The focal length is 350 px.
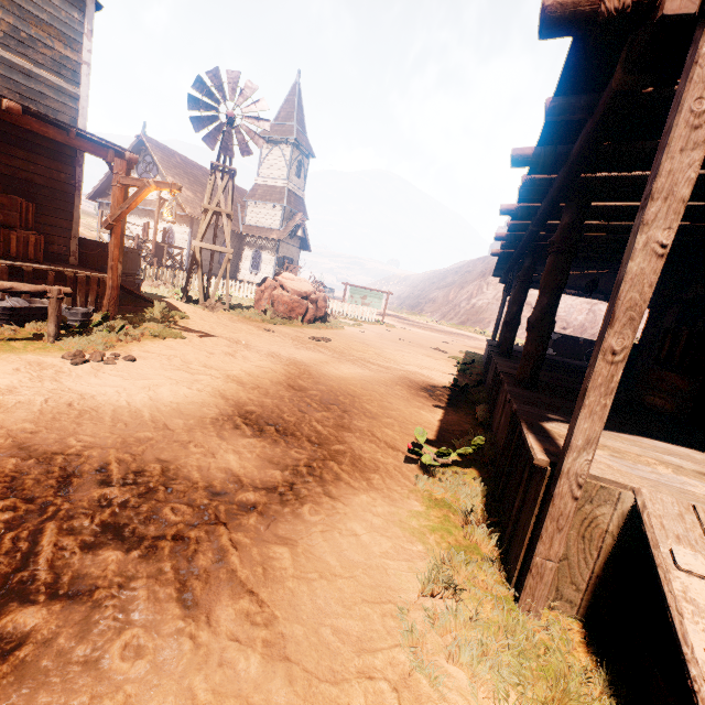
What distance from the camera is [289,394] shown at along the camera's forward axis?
555 centimetres

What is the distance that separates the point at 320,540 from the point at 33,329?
6643mm

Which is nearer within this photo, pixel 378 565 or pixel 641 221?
pixel 641 221

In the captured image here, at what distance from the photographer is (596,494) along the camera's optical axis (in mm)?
2137

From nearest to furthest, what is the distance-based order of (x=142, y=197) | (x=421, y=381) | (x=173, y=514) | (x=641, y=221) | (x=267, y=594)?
(x=641, y=221) → (x=267, y=594) → (x=173, y=514) → (x=142, y=197) → (x=421, y=381)

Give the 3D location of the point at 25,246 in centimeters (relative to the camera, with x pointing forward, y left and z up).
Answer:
(734, 680, 221)

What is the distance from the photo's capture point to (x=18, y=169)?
782cm

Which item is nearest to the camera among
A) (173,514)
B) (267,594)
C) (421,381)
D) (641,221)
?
(641,221)

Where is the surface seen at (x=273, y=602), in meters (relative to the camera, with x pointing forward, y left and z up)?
(1.98, 0.44, -1.40)

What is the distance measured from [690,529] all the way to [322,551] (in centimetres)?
212

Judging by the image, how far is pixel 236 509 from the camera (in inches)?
105

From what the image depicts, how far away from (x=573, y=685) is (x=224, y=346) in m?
7.64

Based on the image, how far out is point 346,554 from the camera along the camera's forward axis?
2441 mm

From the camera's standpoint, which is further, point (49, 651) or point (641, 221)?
point (641, 221)

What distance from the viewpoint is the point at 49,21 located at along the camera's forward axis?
25.1ft

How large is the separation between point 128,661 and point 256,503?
128 cm

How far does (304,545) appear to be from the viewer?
7.94ft

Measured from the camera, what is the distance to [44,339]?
5.66 meters

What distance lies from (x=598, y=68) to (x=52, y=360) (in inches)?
268

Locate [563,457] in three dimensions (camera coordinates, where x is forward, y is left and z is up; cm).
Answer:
(209, -125, -62)

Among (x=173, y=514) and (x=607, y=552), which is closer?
(x=607, y=552)

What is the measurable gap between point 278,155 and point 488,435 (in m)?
33.1

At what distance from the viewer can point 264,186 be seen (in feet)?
104
